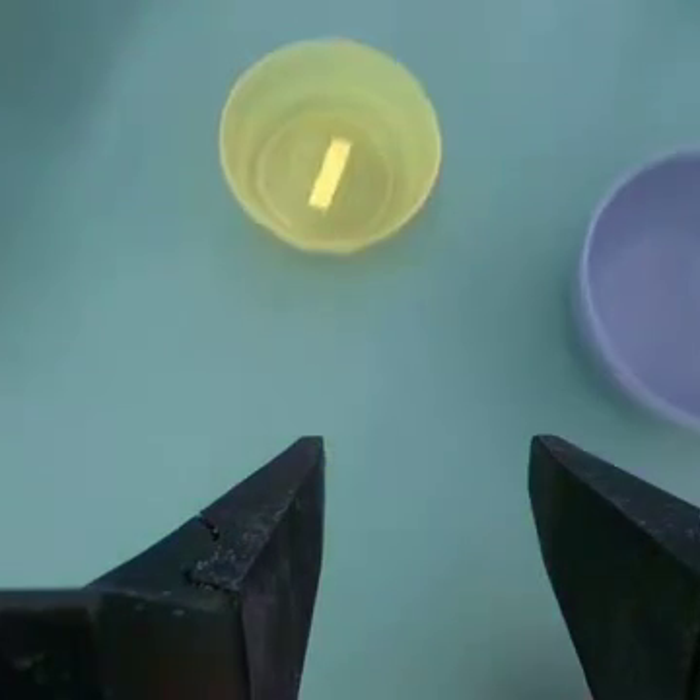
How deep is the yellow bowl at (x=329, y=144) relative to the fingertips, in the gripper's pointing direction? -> To be level with the yellow bowl, the gripper must still advance 30.4 centimeters.
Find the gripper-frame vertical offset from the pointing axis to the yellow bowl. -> On the wrist cam picture, the yellow bowl is away from where the fingers aim, vertically, by 4.6 centimeters up.
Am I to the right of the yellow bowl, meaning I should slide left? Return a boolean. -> True
